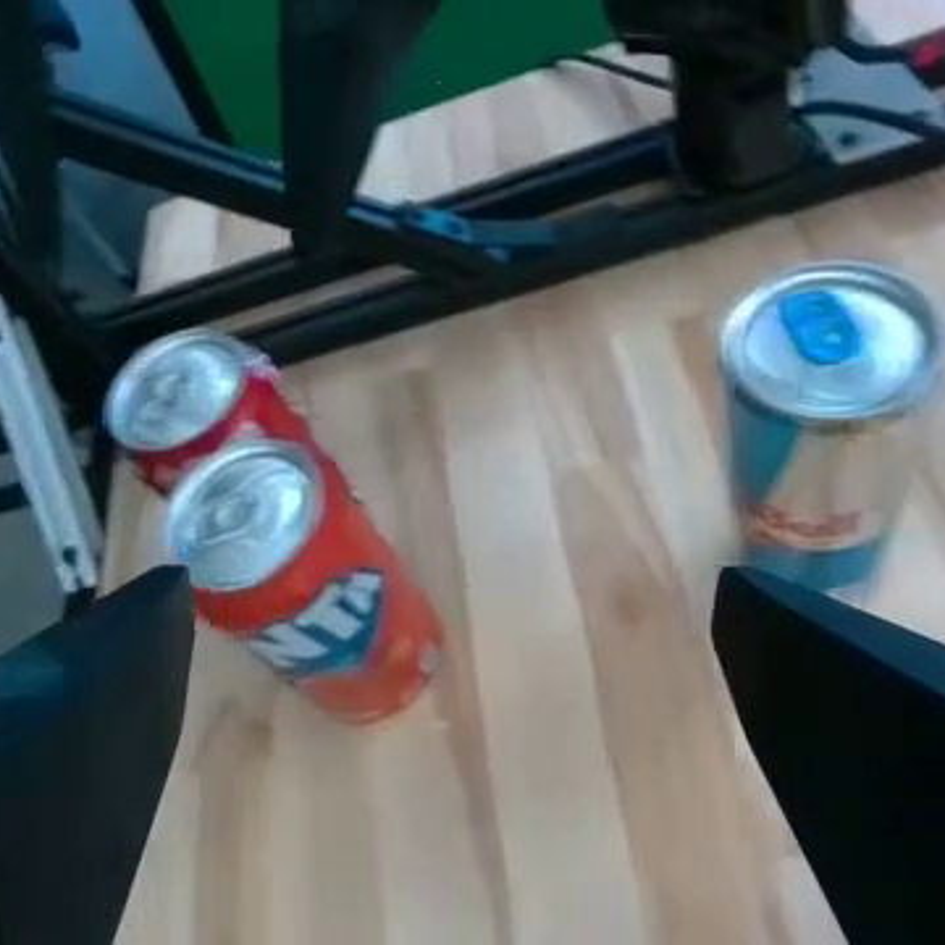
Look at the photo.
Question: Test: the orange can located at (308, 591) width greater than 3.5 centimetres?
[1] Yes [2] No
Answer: [1] Yes

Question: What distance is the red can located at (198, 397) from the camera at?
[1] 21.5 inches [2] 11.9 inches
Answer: [2] 11.9 inches

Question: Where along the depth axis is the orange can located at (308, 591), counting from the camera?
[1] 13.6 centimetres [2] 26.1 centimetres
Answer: [2] 26.1 centimetres

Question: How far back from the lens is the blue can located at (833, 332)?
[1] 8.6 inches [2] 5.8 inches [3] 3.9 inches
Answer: [1] 8.6 inches

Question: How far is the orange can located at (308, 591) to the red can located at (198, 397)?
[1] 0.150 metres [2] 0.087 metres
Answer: [2] 0.087 metres

